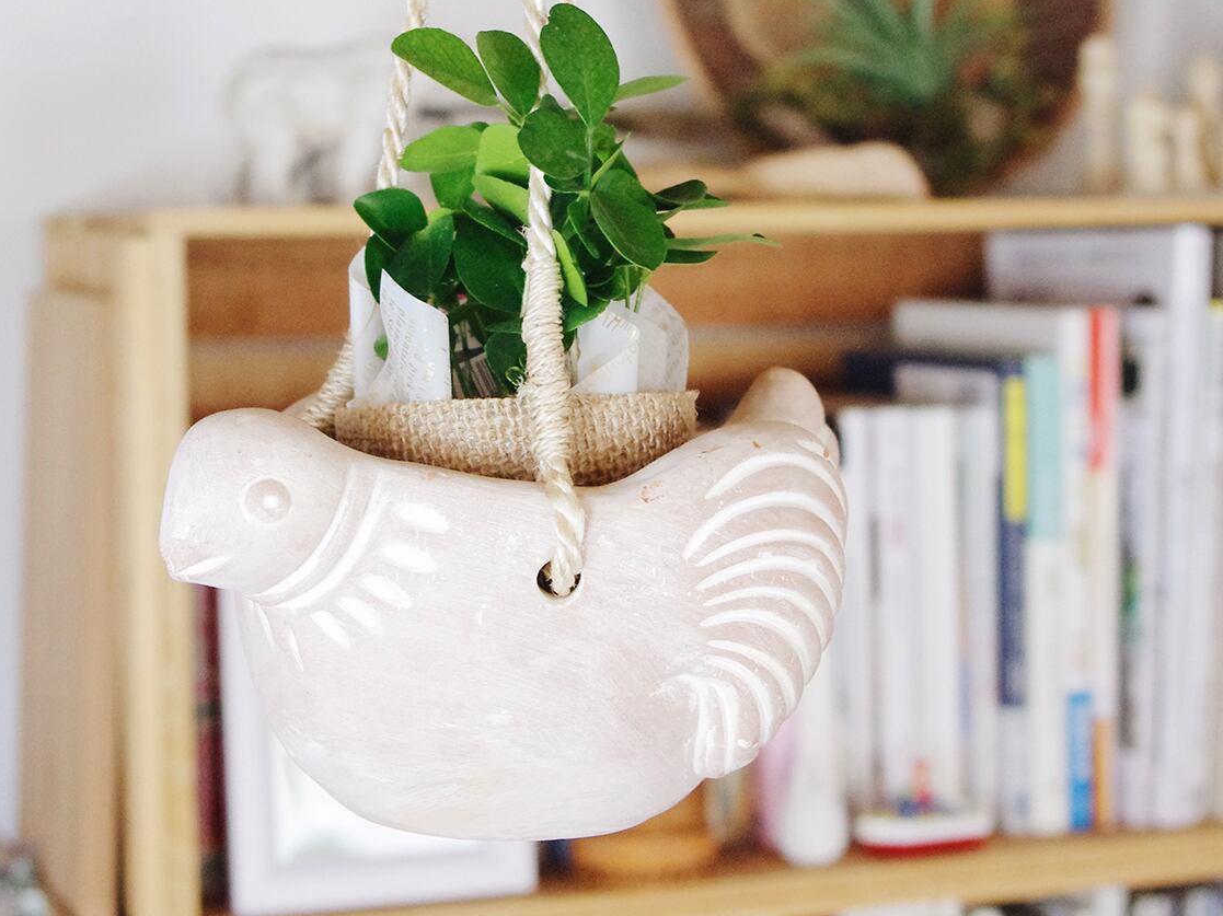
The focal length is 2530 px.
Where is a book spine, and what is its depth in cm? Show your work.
Position in the image: (1104, 551)
Edges: (1104, 308), (1104, 824)
Apparent size = 824 − 308 = 516 px
True size ≈ 26.6 cm
Distance from the camera = focal length × true size ÷ apparent size = 2530 × 26.6 ÷ 516 = 130.4 cm
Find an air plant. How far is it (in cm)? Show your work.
Position in the image: (911, 69)
Edges: (768, 64), (1046, 97)
Apparent size = √((1046 − 768)² + (97 − 64)²) = 280 px
True size ≈ 15.6 cm
Distance from the camera = focal length × true size ÷ apparent size = 2530 × 15.6 ÷ 280 = 141.0 cm
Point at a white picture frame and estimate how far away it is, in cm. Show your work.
Position in the image: (327, 834)
Edges: (221, 741), (527, 893)
Apparent size = √((527 − 221)² + (893 − 741)²) = 342 px
True size ≈ 16.2 cm
Distance from the camera = focal length × true size ÷ apparent size = 2530 × 16.2 ÷ 342 = 119.8 cm
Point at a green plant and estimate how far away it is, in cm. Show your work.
Position in the image: (496, 194)
Edges: (468, 395), (577, 9)
Apparent size = √((577 − 468)² + (395 − 9)²) = 401 px
True size ≈ 11.8 cm
Distance from the camera = focal length × true size ÷ apparent size = 2530 × 11.8 ÷ 401 = 74.4 cm
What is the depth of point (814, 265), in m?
1.47
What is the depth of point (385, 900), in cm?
120.9
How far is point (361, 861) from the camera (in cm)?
120.8
